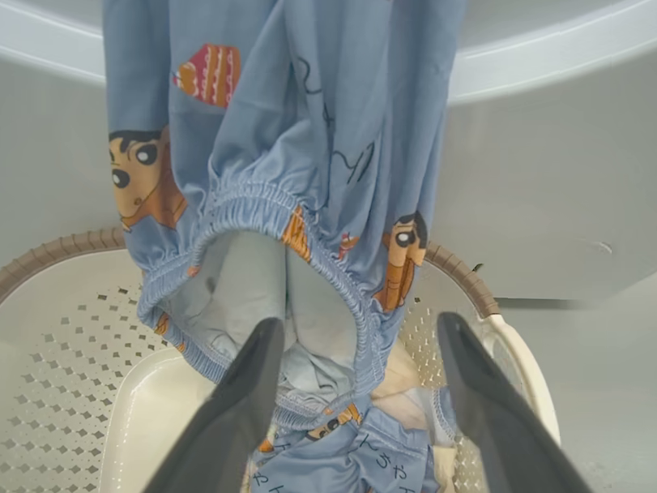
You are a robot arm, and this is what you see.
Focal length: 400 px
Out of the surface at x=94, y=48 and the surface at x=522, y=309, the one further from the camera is the surface at x=522, y=309.
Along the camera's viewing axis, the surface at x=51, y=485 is twenty-two centimetres out.
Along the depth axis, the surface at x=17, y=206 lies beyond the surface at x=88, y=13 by seven centimetres.
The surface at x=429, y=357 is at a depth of twenty-six centimetres.
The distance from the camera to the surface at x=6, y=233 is twenty-five centimetres.
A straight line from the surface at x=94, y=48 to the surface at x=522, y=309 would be thirty-nine centimetres long.
